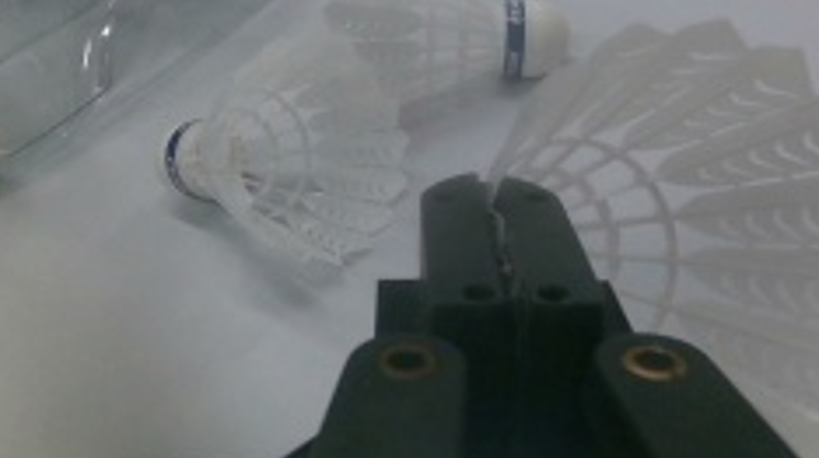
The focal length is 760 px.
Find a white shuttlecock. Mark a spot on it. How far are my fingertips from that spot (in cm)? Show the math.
Where the fingertips would meet: at (475, 235), depth ~ 11.2 cm
White shuttlecock: at (288, 155), depth ~ 21.8 cm
Ahead = object depth - fingertip depth = 21.8 - 11.2 = 10.6 cm
Right of the fingertips ~ -4.5 cm
Down from the fingertips ~ -1.7 cm
Straight-line distance = sqrt(ahead**2 + right**2 + down**2) = sqrt(10.6**2 + (-4.5)**2 + (-1.7)**2) = 11.6 cm
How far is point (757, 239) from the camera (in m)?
0.143
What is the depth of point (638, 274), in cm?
15.6
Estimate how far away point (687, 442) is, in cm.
6.1
